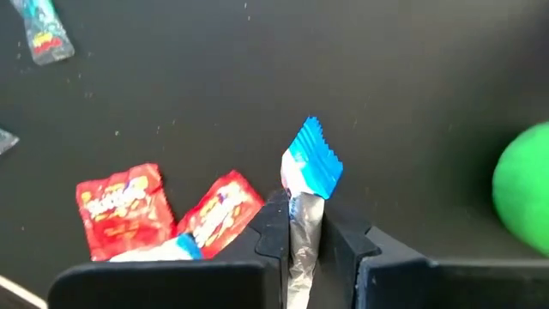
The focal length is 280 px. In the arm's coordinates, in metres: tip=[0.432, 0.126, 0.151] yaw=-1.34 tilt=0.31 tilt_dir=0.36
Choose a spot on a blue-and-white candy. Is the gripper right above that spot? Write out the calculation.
Blue-and-white candy: at (310, 168)
Going straight down, the gripper lands at: (298, 165)
Gap right in the image: about 0.000 m
Gap up in the image: about 0.016 m
Image right, in the arm's axes = (cos(yaw), sin(yaw)) = (cos(-1.34), sin(-1.34)) = (0.229, -0.973)
Image up, in the arm's axes = (-sin(yaw), cos(yaw)) = (0.973, 0.229)
Move = gap right * image right + gap up * image up = 0.000 * (0.229, -0.973) + 0.016 * (0.973, 0.229) = (0.016, 0.004) m
New position = tip + move = (0.432, 0.126) + (0.016, 0.004) = (0.448, 0.130) m
Length of the move = sqrt(0.016^2 + 0.004^2) = 0.016 m
Lined up (within 0.02 m)? 0.016 < 0.02, so yes
